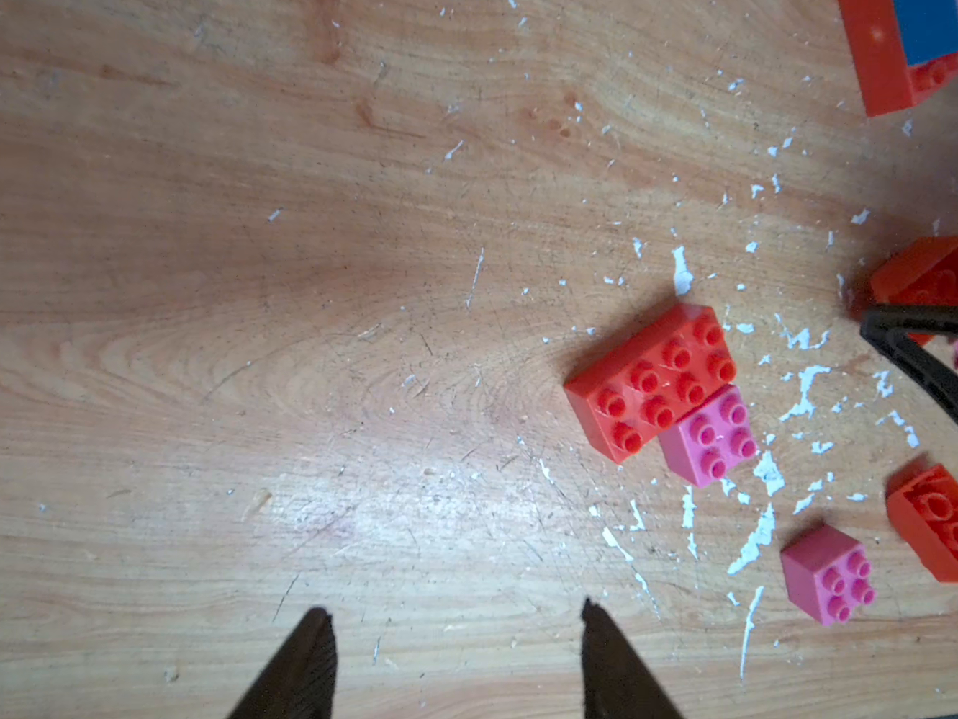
Determine if the lego near x=828, y=569 is positioned left of the end effector.
a: No
b: Yes
a: No
What distance along the pointing axis separates the jaws from the lego near x=828, y=569?
a: 10.3 centimetres
b: 5.3 centimetres
a: 10.3 centimetres
